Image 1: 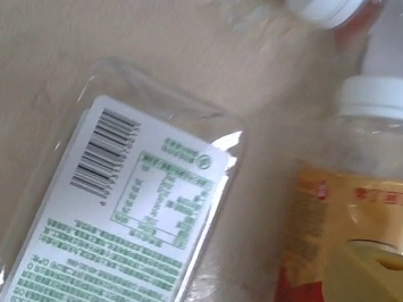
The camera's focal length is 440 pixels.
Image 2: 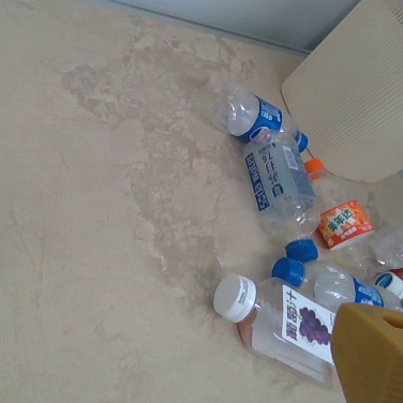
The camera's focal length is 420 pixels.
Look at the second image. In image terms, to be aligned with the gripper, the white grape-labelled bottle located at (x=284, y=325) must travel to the left.
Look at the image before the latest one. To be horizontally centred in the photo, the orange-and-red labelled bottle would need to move left.
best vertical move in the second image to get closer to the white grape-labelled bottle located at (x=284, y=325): down
